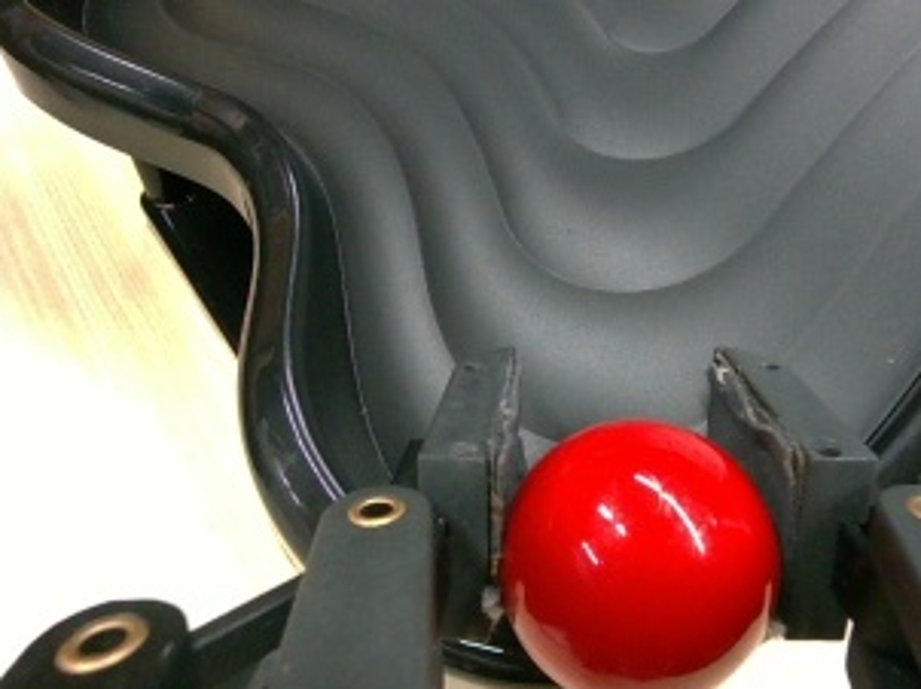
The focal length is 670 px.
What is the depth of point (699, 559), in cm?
7.2
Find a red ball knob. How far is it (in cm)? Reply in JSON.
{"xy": [638, 562], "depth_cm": 7.2}
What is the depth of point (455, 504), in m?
0.08
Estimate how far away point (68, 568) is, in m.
0.20
